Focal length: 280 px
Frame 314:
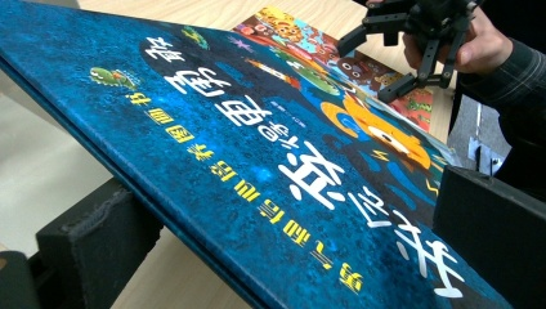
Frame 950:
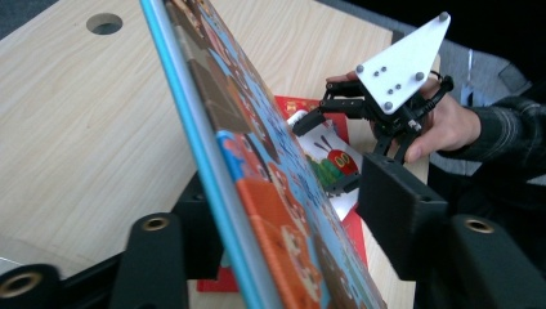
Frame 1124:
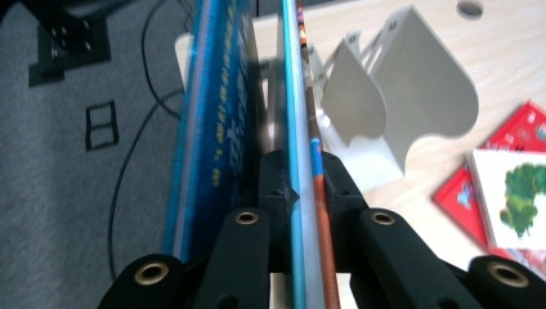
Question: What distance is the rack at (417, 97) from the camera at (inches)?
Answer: 13 inches

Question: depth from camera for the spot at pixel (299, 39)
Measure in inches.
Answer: 5 inches

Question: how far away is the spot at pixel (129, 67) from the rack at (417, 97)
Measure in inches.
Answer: 49 inches

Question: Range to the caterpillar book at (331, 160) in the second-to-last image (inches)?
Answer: 13 inches

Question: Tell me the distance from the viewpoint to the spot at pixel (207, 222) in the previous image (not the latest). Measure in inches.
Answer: 3 inches

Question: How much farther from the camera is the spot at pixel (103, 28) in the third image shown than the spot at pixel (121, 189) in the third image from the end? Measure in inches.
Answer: 49 inches

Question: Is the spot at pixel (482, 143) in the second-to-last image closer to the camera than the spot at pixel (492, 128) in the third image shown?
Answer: yes

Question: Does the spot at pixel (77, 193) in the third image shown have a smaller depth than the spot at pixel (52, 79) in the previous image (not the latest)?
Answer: no

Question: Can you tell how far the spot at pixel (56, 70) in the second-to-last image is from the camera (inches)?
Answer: 14 inches

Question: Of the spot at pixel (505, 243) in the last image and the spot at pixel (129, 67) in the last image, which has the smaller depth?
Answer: the spot at pixel (505, 243) in the last image

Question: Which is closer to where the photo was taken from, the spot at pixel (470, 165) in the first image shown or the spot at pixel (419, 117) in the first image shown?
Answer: the spot at pixel (419, 117) in the first image shown

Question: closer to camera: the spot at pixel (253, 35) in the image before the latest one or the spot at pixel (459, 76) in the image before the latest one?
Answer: the spot at pixel (253, 35) in the image before the latest one

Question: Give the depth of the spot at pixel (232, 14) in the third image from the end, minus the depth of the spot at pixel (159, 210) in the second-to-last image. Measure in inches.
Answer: 5 inches

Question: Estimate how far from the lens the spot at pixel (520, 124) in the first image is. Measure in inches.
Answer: 15 inches

